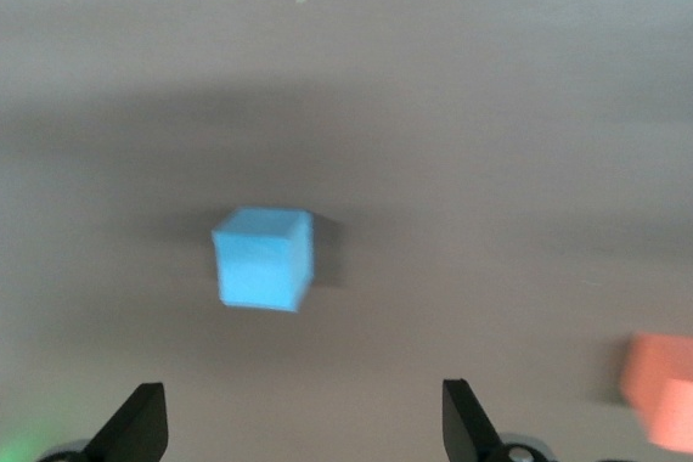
Prompt: In this photo, which edge of the orange block at (677, 395) faces toward the blue block at (264, 258): left or right?
Response: left

Prompt: If x increases rightward in the image, is the image x of the orange block at (677, 395) minus the image x of the blue block at (264, 258) positive or negative?
Response: positive

